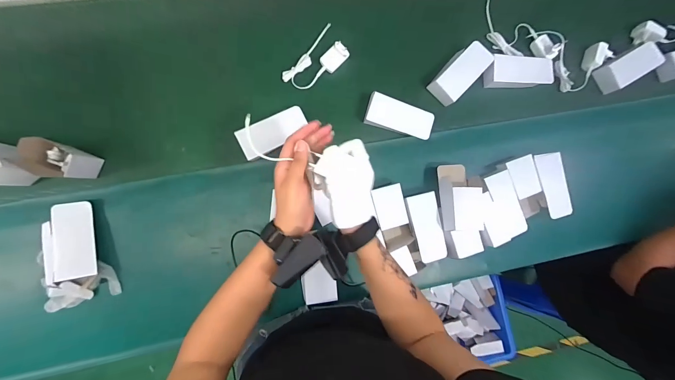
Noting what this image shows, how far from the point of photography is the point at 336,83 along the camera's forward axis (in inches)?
27.10

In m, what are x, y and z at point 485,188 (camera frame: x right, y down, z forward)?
(0.313, -0.002, 0.640)

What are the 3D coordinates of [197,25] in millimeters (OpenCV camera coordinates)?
(-322, -377, 694)

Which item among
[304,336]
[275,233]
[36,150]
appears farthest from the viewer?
[36,150]

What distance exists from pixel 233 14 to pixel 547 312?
4.885ft

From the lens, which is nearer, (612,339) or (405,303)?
(405,303)

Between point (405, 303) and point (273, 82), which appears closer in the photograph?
point (405, 303)

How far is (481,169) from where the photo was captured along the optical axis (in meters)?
0.751

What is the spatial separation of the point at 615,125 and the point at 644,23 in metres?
0.264

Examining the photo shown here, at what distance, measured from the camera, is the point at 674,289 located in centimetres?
67.8

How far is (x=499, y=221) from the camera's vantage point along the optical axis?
0.639m

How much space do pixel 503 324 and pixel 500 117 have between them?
77.1cm

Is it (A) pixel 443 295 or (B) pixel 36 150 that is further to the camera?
(A) pixel 443 295

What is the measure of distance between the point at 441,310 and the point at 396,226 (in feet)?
2.187

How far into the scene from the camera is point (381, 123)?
0.658 metres

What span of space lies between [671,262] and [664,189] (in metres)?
0.170

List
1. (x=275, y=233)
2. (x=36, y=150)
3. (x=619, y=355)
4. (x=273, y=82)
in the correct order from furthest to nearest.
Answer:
(x=619, y=355) → (x=273, y=82) → (x=36, y=150) → (x=275, y=233)

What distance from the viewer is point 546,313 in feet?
3.993

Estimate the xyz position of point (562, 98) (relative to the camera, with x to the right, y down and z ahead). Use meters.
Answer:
(0.565, -0.231, 0.761)

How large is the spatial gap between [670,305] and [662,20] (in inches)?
29.08

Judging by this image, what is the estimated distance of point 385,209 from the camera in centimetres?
65.9

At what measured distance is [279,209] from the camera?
1.246 feet

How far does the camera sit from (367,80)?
0.678 metres
